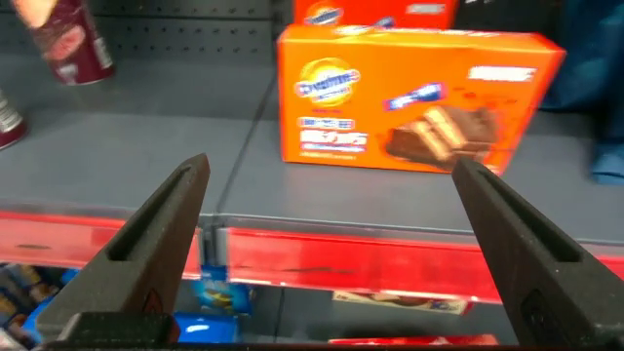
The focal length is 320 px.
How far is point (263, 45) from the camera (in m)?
0.46
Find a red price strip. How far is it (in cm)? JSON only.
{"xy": [391, 258], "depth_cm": 22.7}
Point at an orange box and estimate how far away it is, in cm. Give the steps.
Pixel: (409, 97)
Endpoints: (416, 170), (422, 30)
Span in the image = sqrt((422 - 416)^2 + (170 - 30)^2) = 140 px
Actual span ≈ 11.2 cm
Distance from the camera = focal length * actual span / span in the image = 320 * 11.2 / 140 = 25.6 cm
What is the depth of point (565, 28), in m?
0.37
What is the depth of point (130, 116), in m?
0.34
